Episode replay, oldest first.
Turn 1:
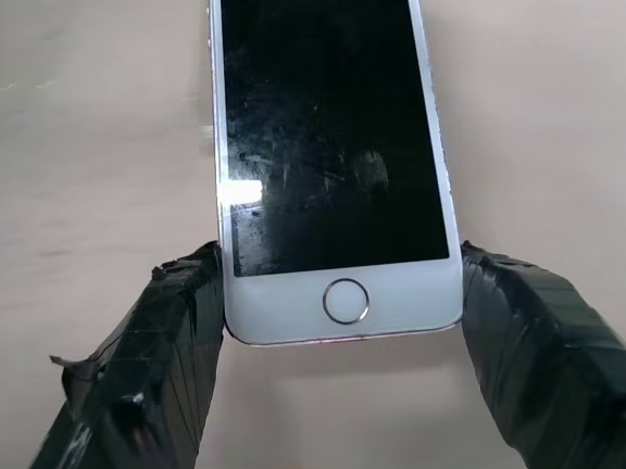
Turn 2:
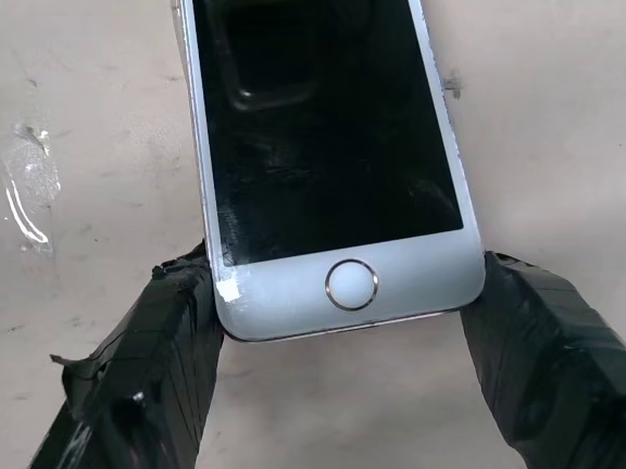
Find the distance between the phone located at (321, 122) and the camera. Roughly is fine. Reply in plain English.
The camera sees the phone located at (321, 122) at a depth of 92 mm.

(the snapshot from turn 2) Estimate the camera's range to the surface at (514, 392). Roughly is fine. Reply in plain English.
The depth of the surface at (514, 392) is 75 mm.

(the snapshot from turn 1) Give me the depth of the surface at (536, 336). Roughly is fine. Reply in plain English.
The camera's distance to the surface at (536, 336) comes out to 67 mm.

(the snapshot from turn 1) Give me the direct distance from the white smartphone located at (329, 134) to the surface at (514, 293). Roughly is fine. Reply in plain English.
The 3D distance between the white smartphone located at (329, 134) and the surface at (514, 293) comes to 54 mm.

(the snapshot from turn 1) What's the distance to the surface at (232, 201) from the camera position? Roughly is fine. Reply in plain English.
The surface at (232, 201) lies at roughly 100 mm from the camera.

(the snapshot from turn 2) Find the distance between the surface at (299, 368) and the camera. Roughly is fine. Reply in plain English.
The picture puts the surface at (299, 368) at a depth of 104 mm.

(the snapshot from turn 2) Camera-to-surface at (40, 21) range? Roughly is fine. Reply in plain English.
The depth at the surface at (40, 21) is 111 mm.

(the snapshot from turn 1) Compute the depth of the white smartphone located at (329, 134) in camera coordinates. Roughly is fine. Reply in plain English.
The camera's distance to the white smartphone located at (329, 134) comes out to 103 mm.

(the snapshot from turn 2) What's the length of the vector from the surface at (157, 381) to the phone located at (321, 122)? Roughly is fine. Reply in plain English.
The surface at (157, 381) and the phone located at (321, 122) are 60 mm apart.

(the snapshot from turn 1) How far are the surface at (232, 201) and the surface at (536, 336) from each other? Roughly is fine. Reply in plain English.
The surface at (232, 201) and the surface at (536, 336) are 67 mm apart.

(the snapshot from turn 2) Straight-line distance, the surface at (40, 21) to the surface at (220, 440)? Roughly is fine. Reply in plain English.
Going straight from the surface at (40, 21) to the surface at (220, 440) covers 119 mm.

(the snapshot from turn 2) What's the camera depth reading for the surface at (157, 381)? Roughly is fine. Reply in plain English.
Measured from the camera, the surface at (157, 381) is 61 mm away.

